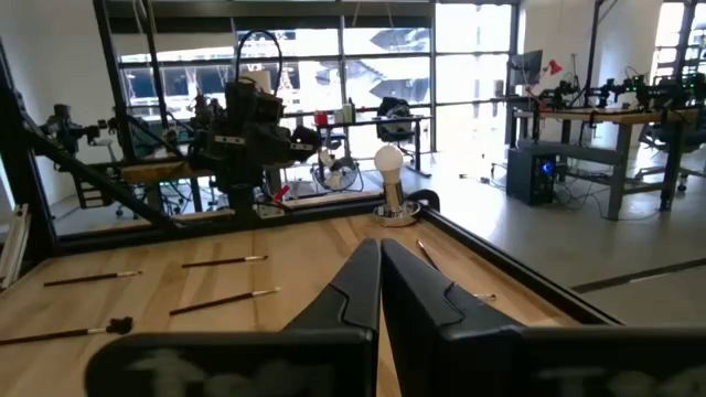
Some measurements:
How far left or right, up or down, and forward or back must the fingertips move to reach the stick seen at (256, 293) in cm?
14.1cm left, 24.5cm down and 31.8cm forward.
